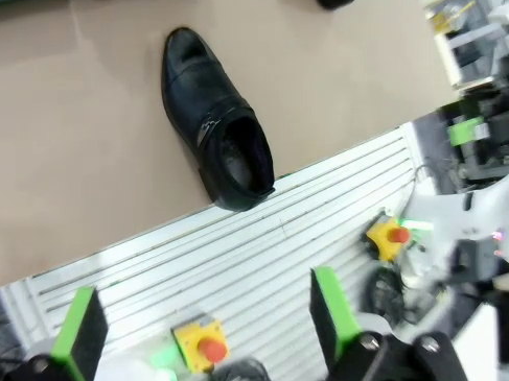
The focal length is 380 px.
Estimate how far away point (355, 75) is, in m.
0.691
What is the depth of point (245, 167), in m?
0.503
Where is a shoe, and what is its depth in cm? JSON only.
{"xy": [214, 122], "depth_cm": 46.4}
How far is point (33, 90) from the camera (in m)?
0.455
